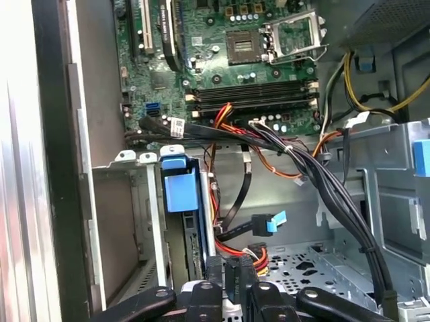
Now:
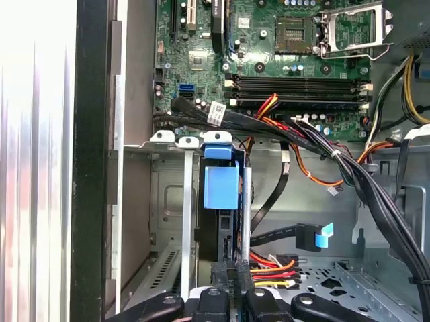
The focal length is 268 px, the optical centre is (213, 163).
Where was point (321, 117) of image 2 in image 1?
[277, 116]
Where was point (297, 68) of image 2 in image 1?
[250, 75]
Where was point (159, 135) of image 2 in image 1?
[122, 155]
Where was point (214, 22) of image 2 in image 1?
[165, 47]
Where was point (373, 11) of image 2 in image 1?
[308, 17]
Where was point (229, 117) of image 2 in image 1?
[189, 129]
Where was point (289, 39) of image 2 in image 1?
[239, 51]
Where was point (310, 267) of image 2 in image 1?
[288, 255]
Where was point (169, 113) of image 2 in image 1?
[139, 131]
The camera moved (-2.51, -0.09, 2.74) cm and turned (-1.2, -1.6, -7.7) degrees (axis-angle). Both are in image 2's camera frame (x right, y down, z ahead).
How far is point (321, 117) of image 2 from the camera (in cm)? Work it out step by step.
Same point in image 1: (277, 116)
Lens distortion: small
Corrected for the turn = (277, 116) rotated by (1.2, 1.6, 7.7) degrees = (291, 119)
Parallax in x = 291 - 321 = -30 px
Pixels from centre = 291 - 213 = 78 px
Depth = (focal length * move right - pixels from centre * move ahead) / parallax = (268 * (-2.51) - 78 * 2.74) / (-30) = (-672.68 - 213.72) / (-30) = -886.4 / (-30) = 29.5 cm
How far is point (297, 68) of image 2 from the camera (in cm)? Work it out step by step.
Same point in image 1: (250, 75)
Lens distortion: small
Corrected for the turn = (250, 75) rotated by (1.2, 1.6, 7.7) degrees = (270, 75)
Parallax in x = 270 - 297 = -27 px
Pixels from centre = 270 - 213 = 57 px
Depth = (focal length * move right - pixels from centre * move ahead) / parallax = (268 * (-2.51) - 57 * 2.74) / (-27) = (-672.68 - 156.18) / (-27) = -828.86 / (-27) = 30.7 cm
